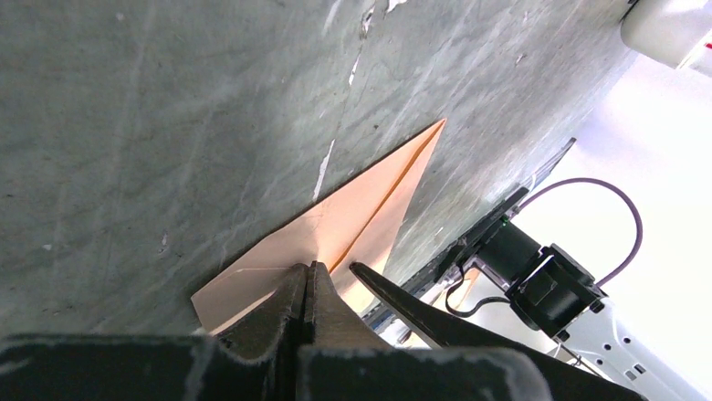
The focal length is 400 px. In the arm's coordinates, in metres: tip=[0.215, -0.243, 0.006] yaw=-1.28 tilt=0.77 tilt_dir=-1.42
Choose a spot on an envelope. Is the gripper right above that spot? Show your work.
Envelope: pixel (342, 233)
Where the gripper would land: (303, 263)
Error right in the picture ≈ 0.020 m
Error up in the picture ≈ 0.001 m
Picture right, in the arm's axes = (cos(yaw), sin(yaw)) = (cos(-1.28), sin(-1.28)) = (0.287, -0.958)
Picture up, in the arm's axes = (-sin(yaw), cos(yaw)) = (0.958, 0.287)
Move = error right * picture right + error up * picture up = 0.020 * (0.287, -0.958) + 0.001 * (0.958, 0.287) = (0.007, -0.019) m
New position = tip + move = (0.215, -0.243) + (0.007, -0.019) = (0.222, -0.262) m
Distance to move = sqrt(0.007^2 + (-0.019)^2) = 0.02025 m
Lined up (within 0.02 m)? 0.02025 >= 0.02, so no
